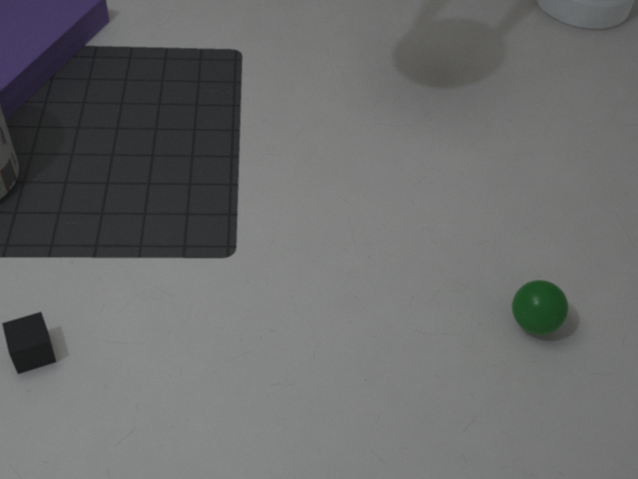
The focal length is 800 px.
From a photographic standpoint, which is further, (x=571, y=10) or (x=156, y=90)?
(x=571, y=10)

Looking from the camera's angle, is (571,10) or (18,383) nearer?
(18,383)

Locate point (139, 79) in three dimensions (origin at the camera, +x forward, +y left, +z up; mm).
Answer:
(754, 169, 151)

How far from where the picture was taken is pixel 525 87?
78.1cm

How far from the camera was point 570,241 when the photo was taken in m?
0.653

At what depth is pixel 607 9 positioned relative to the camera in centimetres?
83.0

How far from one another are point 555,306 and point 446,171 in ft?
0.590

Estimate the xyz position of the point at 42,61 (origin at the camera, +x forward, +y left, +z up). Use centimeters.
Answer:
(72.6, 25.1, 16.1)

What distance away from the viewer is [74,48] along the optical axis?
0.767m

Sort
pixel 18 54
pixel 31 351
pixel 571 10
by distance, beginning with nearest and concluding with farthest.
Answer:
pixel 31 351
pixel 18 54
pixel 571 10

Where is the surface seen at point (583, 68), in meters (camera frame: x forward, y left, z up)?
(0.807, -0.267, 0.172)

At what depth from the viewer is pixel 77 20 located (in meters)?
0.756

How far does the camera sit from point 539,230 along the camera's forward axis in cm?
65.9

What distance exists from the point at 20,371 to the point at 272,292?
0.184m

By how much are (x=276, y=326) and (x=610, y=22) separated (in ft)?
1.703

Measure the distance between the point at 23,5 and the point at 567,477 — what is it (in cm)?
63.3

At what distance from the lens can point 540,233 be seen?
2.154 ft

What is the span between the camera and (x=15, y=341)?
1.740 feet

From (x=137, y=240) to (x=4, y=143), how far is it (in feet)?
0.416

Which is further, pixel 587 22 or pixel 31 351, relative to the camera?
pixel 587 22

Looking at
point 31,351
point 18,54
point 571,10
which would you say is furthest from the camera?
point 571,10

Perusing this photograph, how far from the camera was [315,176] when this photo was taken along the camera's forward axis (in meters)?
0.684

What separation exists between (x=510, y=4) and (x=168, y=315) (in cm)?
53.3
